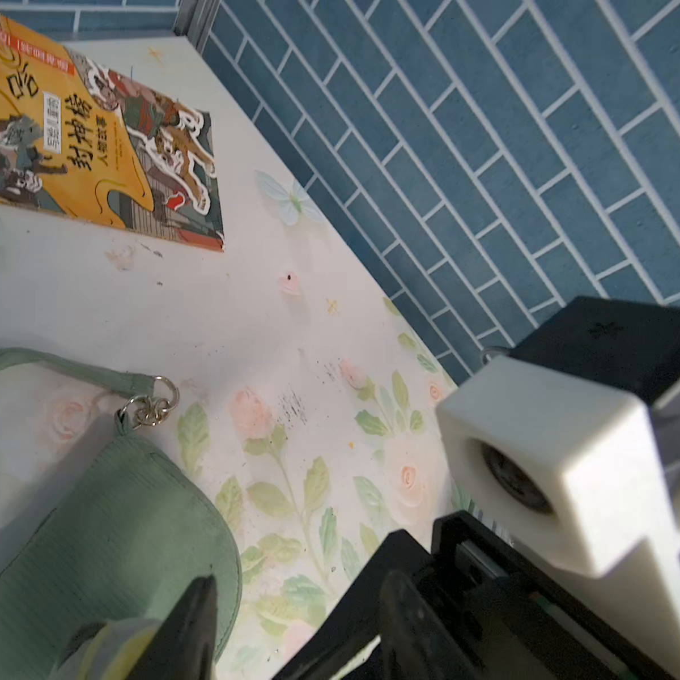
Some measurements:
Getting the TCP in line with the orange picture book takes 20.6 cm left and 10.0 cm up.
